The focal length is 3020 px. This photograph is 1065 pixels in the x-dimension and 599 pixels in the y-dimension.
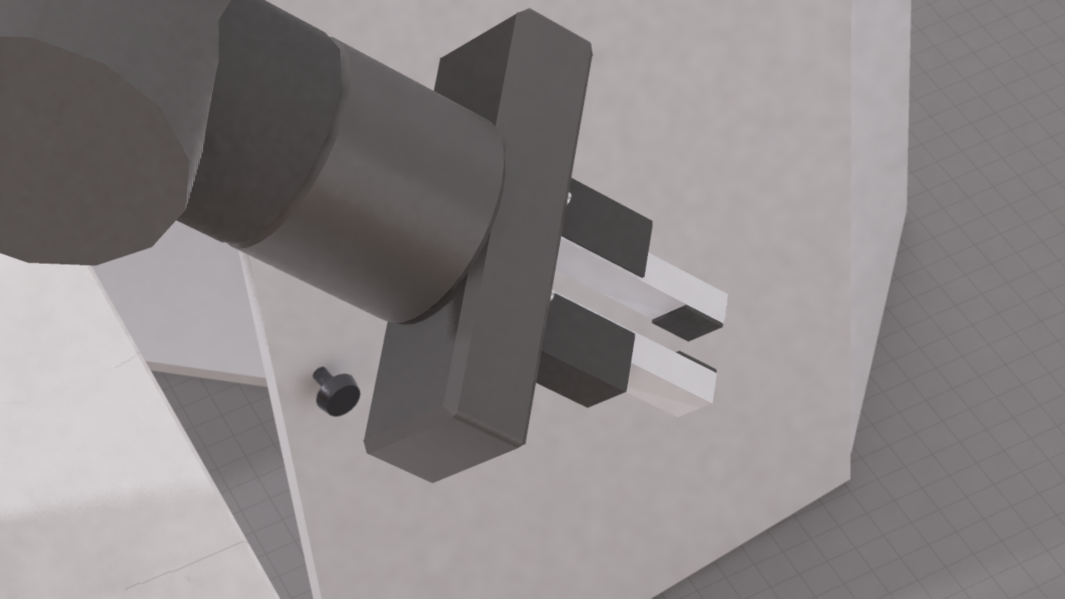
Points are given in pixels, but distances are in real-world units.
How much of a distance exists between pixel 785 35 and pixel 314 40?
1.046 m

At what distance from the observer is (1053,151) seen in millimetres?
2482

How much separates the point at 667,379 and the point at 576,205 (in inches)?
2.44

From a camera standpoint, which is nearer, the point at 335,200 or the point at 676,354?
the point at 335,200

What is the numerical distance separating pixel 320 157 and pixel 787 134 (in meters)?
1.116

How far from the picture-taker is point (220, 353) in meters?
2.386

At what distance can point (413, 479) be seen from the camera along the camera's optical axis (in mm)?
1948

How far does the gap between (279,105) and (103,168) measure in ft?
0.187

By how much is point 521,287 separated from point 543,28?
0.291 feet

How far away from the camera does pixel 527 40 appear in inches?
36.84

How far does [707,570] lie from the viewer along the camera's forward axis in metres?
2.219

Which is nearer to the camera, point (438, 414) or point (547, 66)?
point (438, 414)

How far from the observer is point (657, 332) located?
2.006 meters

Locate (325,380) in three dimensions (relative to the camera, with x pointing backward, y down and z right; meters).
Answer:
(-1.818, 0.049, -0.124)

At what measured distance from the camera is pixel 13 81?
808 mm

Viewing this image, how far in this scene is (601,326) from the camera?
0.940 metres

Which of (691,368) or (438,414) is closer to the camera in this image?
(438,414)

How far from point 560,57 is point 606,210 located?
0.167ft

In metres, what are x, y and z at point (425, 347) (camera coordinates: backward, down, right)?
(-0.901, 0.014, -0.032)

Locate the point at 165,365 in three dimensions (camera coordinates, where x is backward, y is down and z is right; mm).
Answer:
(-2385, 52, -290)

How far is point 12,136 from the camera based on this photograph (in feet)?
2.702
